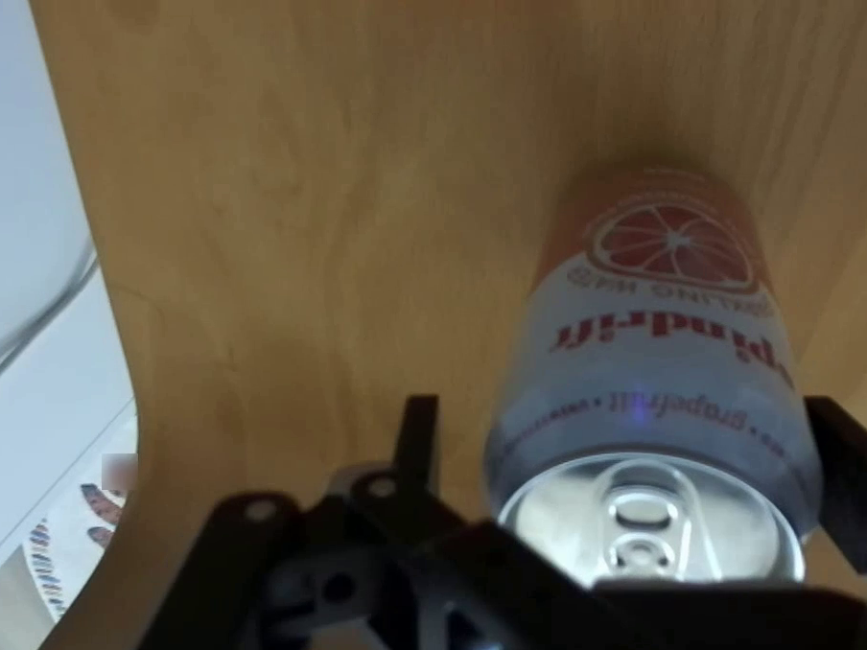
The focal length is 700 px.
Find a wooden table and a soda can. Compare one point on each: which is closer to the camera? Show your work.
Wooden table: pixel (320, 239), depth ≈ 24.4 cm
Soda can: pixel (646, 383), depth ≈ 12.8 cm
Comparison: 12.8 < 24.4
Closer: soda can
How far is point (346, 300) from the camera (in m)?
0.258
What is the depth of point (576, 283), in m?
0.161
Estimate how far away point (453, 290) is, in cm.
25.1
